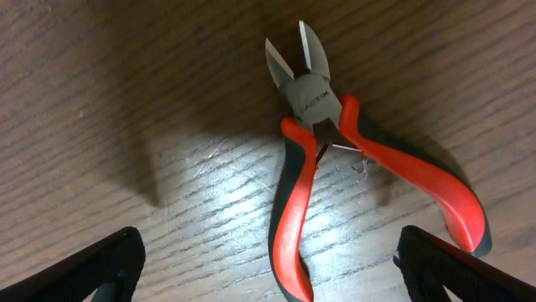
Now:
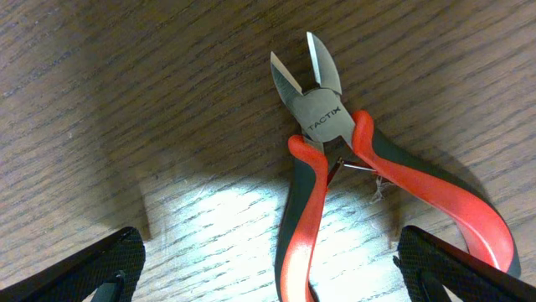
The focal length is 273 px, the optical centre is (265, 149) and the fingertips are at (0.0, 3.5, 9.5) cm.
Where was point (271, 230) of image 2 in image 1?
[265, 205]
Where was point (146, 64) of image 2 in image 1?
[151, 49]
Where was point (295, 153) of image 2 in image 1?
[287, 133]
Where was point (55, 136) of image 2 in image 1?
[67, 115]
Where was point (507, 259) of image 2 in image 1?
[479, 236]
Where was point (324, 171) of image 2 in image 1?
[313, 152]
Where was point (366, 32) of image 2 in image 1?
[355, 22]
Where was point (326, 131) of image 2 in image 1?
[315, 113]
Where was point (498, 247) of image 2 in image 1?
[473, 225]
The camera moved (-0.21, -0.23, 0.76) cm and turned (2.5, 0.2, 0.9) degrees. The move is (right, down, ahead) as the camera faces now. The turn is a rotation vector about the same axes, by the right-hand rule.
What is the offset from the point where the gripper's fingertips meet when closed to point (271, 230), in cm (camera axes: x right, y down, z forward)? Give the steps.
In image 1: (265, 205)
Lens distortion: small
With the camera's turn undone = (265, 205) rotated by (-2.5, -0.2, -0.9) degrees = (265, 218)
Shift in y = 218 − 230 = -12 px
Pixels from centre = 218 − 149 = 69 px
Depth = (focal length × move down − pixels from centre × move ahead) ÷ shift = (273 × (-0.23) − 69 × 0.76) ÷ (-12) = (-62.79 − 52.44) ÷ (-12) = -115.23 ÷ (-12) = 9.6 cm
Right of the camera = (x − centre x) × depth ÷ focal length = (271 − 265) × 9.6 ÷ 273 = 0.2 cm
Down from the camera = (y − centre y) × depth ÷ focal length = (230 − 149) × 9.6 ÷ 273 = 2.8 cm
Offset = (right, down, depth) − fingertips = (0.2, 2.8, 9.6) − (0.0, 3.5, 9.5) = (0.2, -0.7, 0.1) cm
Between the fingers? yes
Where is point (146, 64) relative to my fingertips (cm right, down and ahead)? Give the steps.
In image 1: (151, 49)
Lens distortion: small
With the camera's turn undone = (151, 49) rotated by (-2.5, -0.2, -0.9) degrees = (150, 64)
Shift in x = 150 − 146 = 4 px, too small to triangulate
Depth by eye ≈ 8.1 cm
Right of the camera = (x − centre x) × depth ÷ focal length = (146 − 265) × 8.1 ÷ 273 = -3.5 cm
Down from the camera = (y − centre y) × depth ÷ focal length = (64 − 149) × 8.1 ÷ 273 = -2.5 cm
Offset = (right, down, depth) − fingertips = (-3.5, -2.5, 8.1) − (0.0, 3.5, 9.5) = (-3.5, -6.0, -1.4) cm
Between the fingers? no
